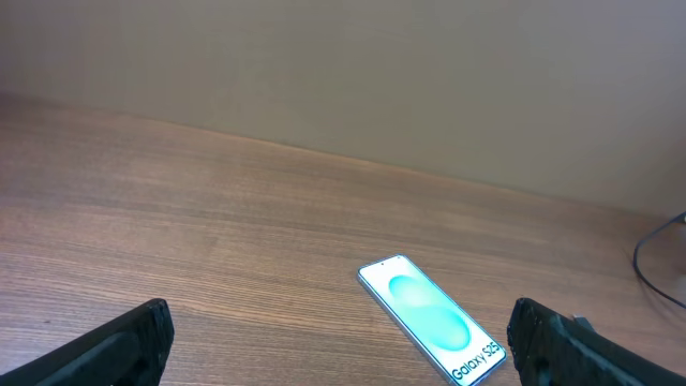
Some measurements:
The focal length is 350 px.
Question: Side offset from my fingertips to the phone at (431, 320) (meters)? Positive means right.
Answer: +0.083

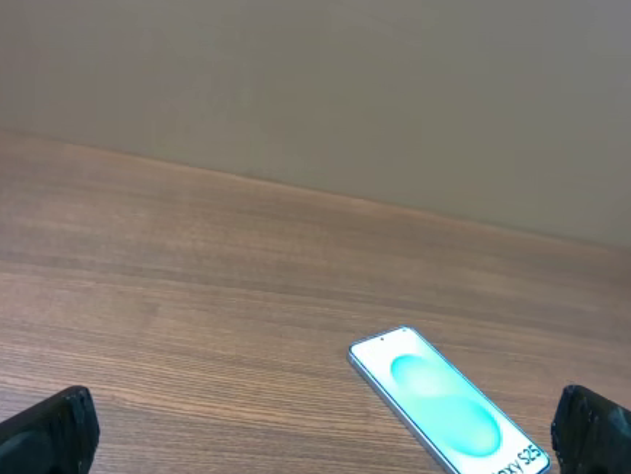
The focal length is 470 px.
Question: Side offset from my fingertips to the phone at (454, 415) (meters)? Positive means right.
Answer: +0.087

